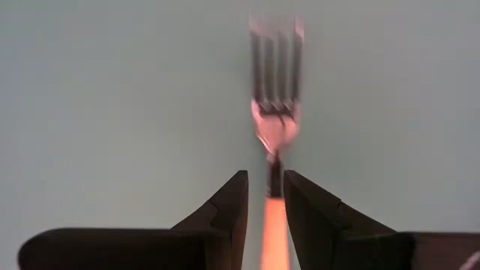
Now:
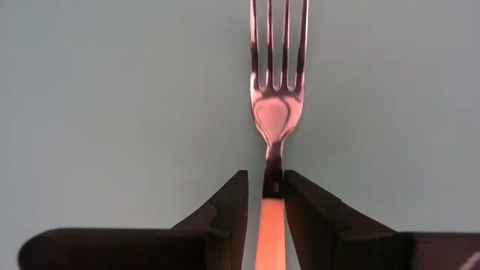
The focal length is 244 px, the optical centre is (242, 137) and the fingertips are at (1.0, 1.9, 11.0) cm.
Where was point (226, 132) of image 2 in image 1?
[230, 137]
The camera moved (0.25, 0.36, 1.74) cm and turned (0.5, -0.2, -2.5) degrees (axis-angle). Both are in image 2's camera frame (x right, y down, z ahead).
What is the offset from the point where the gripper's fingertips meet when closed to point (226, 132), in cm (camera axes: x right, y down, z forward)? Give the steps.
Same point in image 1: (230, 137)
Lens distortion: small
With the camera's turn undone = (230, 137) rotated by (-0.5, 0.2, 2.5) degrees = (231, 139)
Shift in y = 139 - 132 = 7 px, too small to triangulate
Estimated depth ≈ 11.5 cm
Right of the camera = (x - centre x) * depth / focal length = (226 - 242) * 11.5 / 244 = -0.8 cm
Down from the camera = (y - centre y) * depth / focal length = (132 - 137) * 11.5 / 244 = -0.2 cm
Offset = (right, down, depth) - fingertips = (-0.8, -0.2, 11.5) - (1.0, 1.9, 11.0) = (-1.8, -2.1, 0.5) cm
If I closed now, would that point be between the fingertips? no
